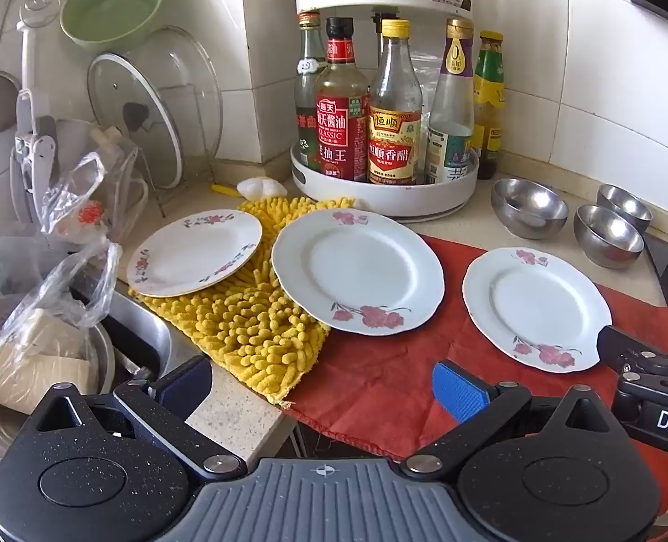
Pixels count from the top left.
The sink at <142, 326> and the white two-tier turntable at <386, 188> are 322mm apart.
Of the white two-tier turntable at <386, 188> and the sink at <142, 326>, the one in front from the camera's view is the sink.
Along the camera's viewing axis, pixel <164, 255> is 387mm out.
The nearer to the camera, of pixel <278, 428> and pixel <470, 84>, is pixel <278, 428>.
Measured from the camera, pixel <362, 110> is 376mm away.
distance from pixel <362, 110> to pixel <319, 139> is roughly 68mm
